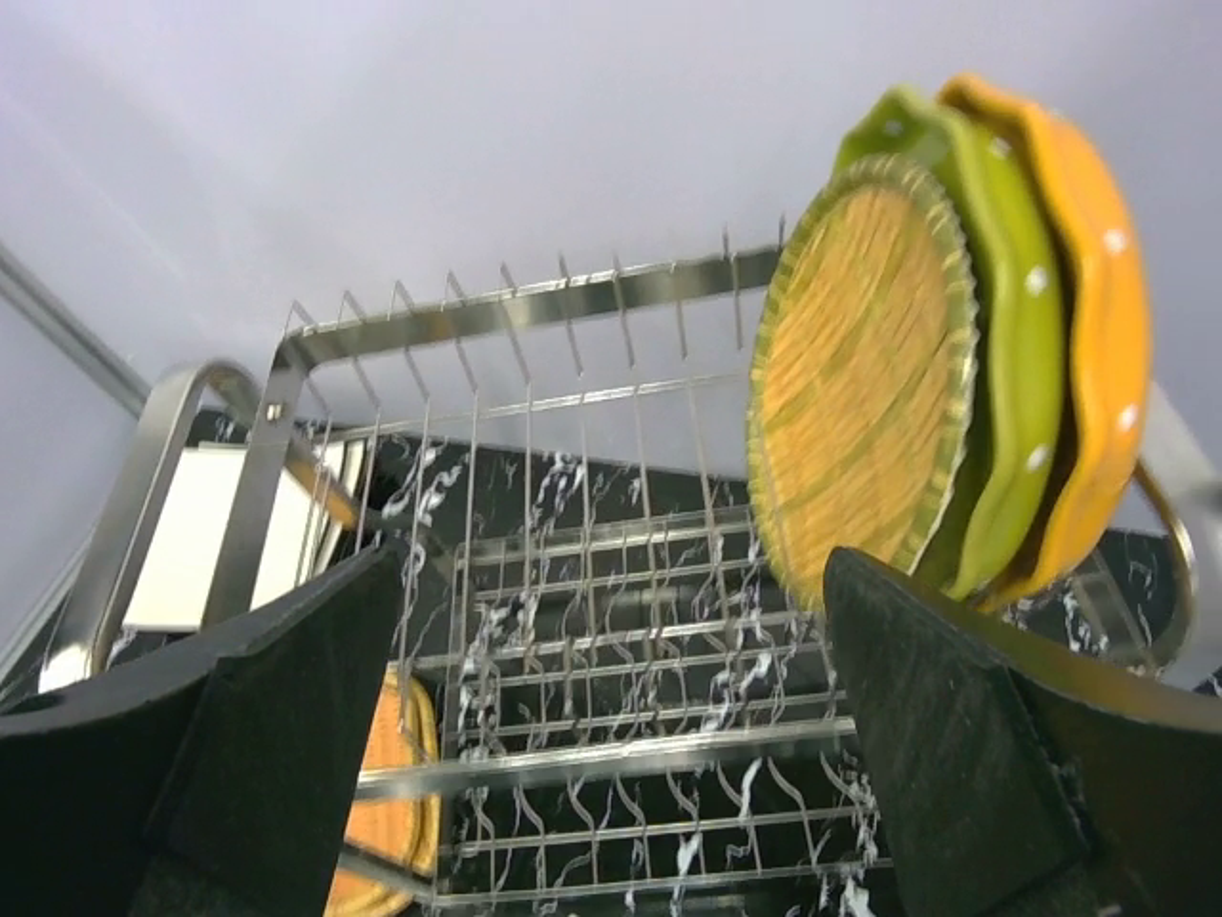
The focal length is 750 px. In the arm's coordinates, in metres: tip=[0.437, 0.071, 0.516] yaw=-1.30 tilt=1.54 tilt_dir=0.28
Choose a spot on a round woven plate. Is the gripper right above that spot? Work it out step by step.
Round woven plate: pixel (863, 363)
Spot straight below the gripper: (682, 779)
Offset right in the picture ≈ 0.086 m
Offset up in the picture ≈ 0.141 m
Picture right, in the arm's axes = (cos(yaw), sin(yaw)) = (cos(-1.30), sin(-1.30)) = (0.267, -0.964)
Picture up, in the arm's axes = (-sin(yaw), cos(yaw)) = (0.964, 0.267)
Move = offset right × picture right + offset up × picture up = 0.086 × (0.267, -0.964) + 0.141 × (0.964, 0.267) = (0.159, -0.045) m
Goal = tip + move = (0.437, 0.071) + (0.159, -0.045) = (0.596, 0.026) m
Distance to move = √(0.159² + (-0.045)²) = 0.165 m
Lined up (within 0.02 m)? 0.165 ≥ 0.02, so no
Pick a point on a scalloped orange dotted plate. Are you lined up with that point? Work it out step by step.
Scalloped orange dotted plate: pixel (1079, 195)
Spot straight below the gripper: (682, 779)
Offset right in the picture ≈ 0.128 m
Offset up in the picture ≈ 0.106 m
Picture right, in the arm's axes = (cos(yaw), sin(yaw)) = (cos(-1.30), sin(-1.30)) = (0.267, -0.964)
Picture up, in the arm's axes = (-sin(yaw), cos(yaw)) = (0.964, 0.267)
Move = offset right × picture right + offset up × picture up = 0.128 × (0.267, -0.964) + 0.106 × (0.964, 0.267) = (0.136, -0.095) m
Goal = tip + move = (0.437, 0.071) + (0.136, -0.095) = (0.573, -0.024) m
Distance to move = √(0.136² + (-0.095)²) = 0.166 m
Lined up (within 0.02 m)? 0.166 ≥ 0.02, so no
